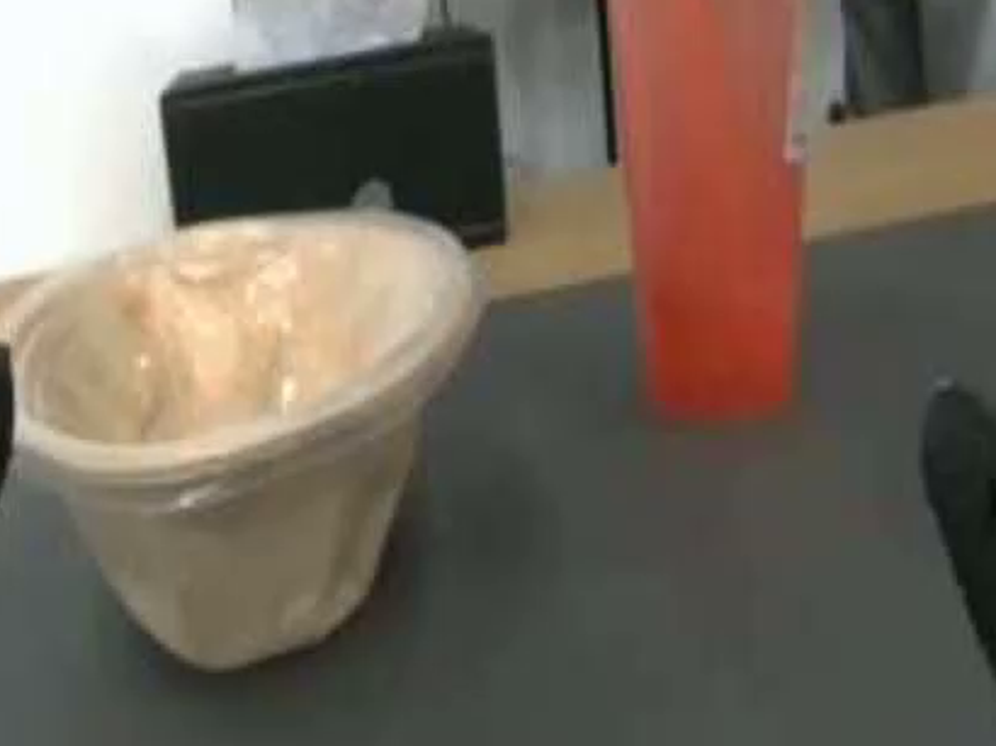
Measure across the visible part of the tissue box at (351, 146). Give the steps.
Physical span ≈ 19.0 cm
Endpoints: (168, 162), (498, 135)
Span in the image = √((498 - 168)² + (162 - 135)²) = 331 px
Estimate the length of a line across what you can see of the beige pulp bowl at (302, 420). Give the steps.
Physical span ≈ 9.6 cm
Endpoints: (64, 495), (442, 377)
Span in the image = √((442 - 64)² + (495 - 377)²) = 396 px
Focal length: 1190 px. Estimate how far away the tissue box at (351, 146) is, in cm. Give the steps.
Distance from the camera = focal length × physical span / span in the image = 1190 × 19.0 / 331 = 68.3 cm
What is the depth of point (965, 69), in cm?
123.9
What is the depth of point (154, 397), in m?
0.420
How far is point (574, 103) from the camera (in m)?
2.875
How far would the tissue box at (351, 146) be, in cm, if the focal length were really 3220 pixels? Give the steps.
Distance from the camera = focal length × physical span / span in the image = 3220 × 19.0 / 331 = 184.8 cm
